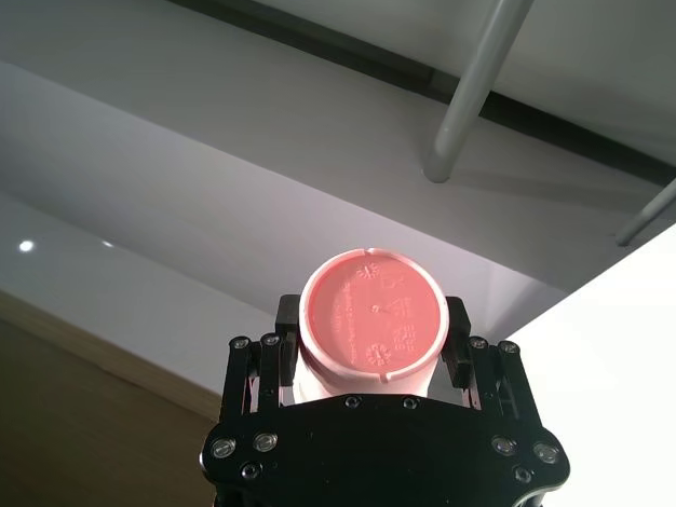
does the surface at x=543, y=227 sit closer to the lens than the surface at x=406, y=60 does
Reply YES or NO. YES
Depth reading at the surface at x=57, y=260? [centimeters] Number only. 116.7
What's the camera depth reading for the surface at x=488, y=286? [centimeters] Number only. 72.0
